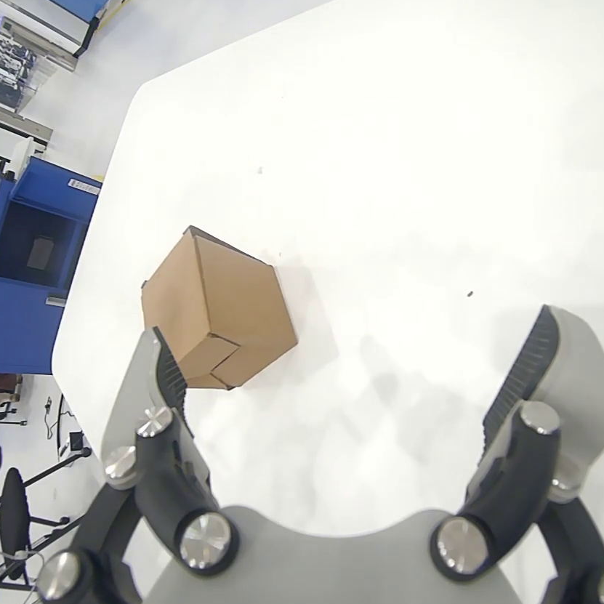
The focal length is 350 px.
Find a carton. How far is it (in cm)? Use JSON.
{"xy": [219, 314], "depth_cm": 22.8}
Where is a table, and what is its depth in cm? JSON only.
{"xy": [434, 121], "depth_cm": 24.2}
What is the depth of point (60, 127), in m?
4.256
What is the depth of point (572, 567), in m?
0.068
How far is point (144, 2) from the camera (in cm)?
357.0
